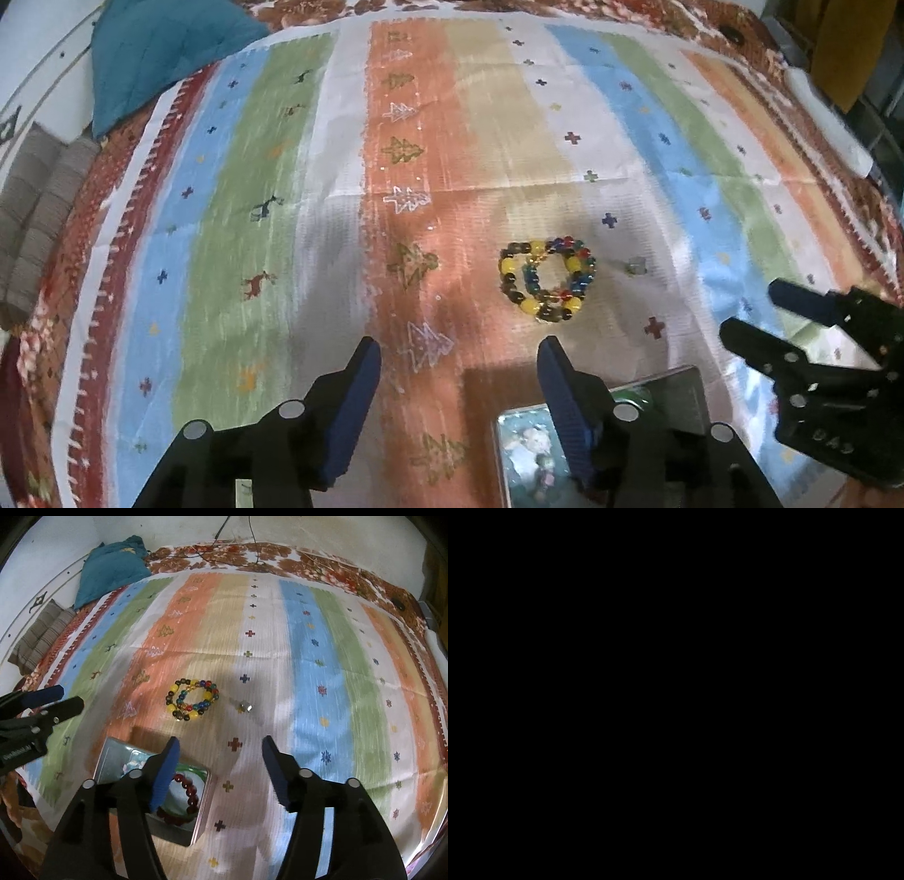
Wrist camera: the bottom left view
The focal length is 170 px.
The camera depth at point [266, 719] is 24.8 centimetres.
The distance between the lens and the open metal tin at pixel [203, 798] is 14.9 centimetres.
Along the camera's viewing axis, point [330, 740] is 22.4 centimetres out.
The distance between the lens and point [191, 692] is 27.9 centimetres.
Of point [268, 790] and point [198, 652], the one nearer the lens is point [268, 790].
The distance from the camera to point [199, 639] is 33.8 centimetres.
Point [268, 782] sits 19.8 centimetres from the camera.
